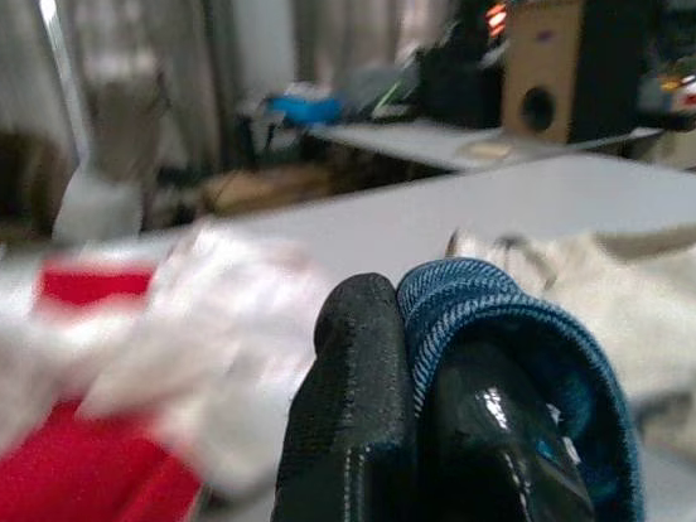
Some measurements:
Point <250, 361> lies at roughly 297 mm from the camera.
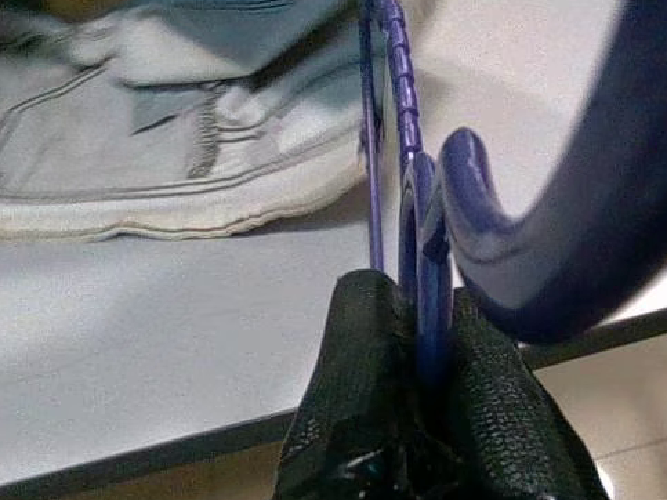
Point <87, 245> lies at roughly 247 mm from the camera.
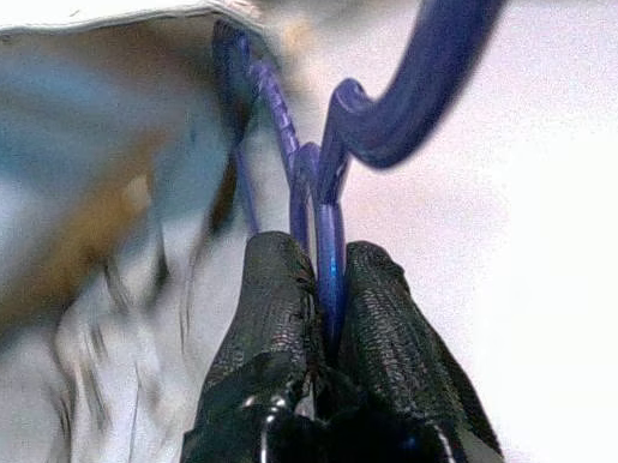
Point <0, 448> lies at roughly 273 mm from the camera.
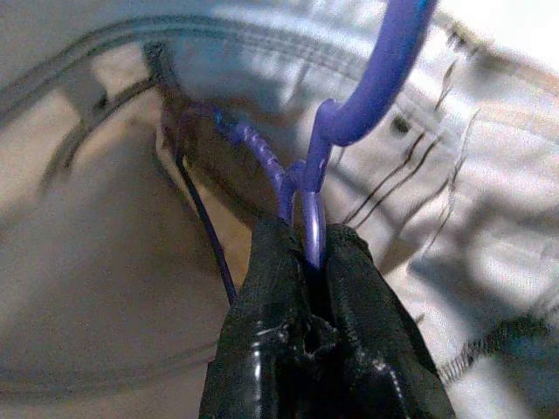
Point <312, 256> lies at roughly 77 mm from the camera.
